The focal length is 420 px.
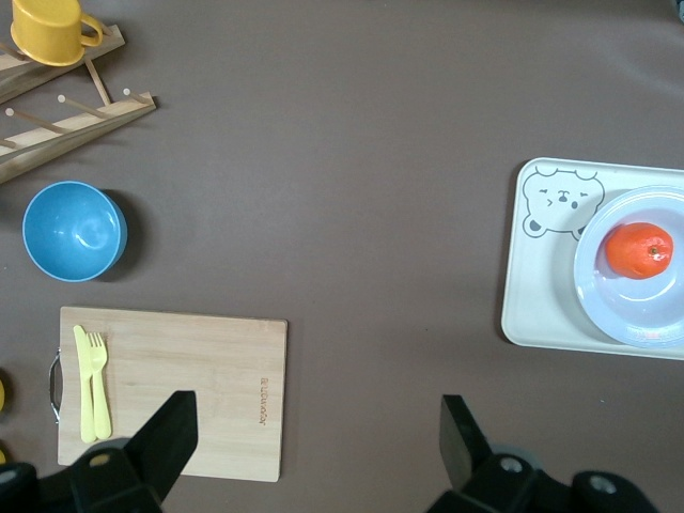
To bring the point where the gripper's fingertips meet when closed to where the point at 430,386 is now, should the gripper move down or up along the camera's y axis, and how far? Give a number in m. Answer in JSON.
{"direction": "down", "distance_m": 0.120}

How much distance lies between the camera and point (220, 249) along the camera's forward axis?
59.9cm

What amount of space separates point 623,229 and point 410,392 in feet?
1.217

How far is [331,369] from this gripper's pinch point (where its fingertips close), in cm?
45.0

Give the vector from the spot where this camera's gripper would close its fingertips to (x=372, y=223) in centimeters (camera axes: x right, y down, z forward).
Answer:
(4.9, -11.5, 42.9)

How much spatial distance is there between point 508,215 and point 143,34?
58.1 centimetres

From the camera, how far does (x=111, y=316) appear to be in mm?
594

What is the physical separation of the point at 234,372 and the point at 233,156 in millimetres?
310

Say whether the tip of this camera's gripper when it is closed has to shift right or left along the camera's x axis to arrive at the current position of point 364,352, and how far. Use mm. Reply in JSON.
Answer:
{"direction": "right", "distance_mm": 39}

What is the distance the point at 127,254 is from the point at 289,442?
364mm

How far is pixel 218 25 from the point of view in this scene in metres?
0.583

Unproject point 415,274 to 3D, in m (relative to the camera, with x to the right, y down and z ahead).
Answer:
(0.100, 0.019, 0.596)

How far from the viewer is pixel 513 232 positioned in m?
0.587

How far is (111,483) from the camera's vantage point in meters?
0.098

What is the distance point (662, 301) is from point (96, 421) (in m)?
0.832

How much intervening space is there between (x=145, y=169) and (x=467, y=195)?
0.464m

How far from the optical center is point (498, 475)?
103mm

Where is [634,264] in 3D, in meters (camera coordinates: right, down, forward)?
(0.378, 0.004, 0.536)

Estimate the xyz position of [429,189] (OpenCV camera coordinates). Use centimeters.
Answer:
(11.9, -10.2, 59.0)

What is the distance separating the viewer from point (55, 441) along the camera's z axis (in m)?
0.618

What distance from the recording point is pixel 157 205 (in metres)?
0.598

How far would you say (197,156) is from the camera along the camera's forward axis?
1.947ft
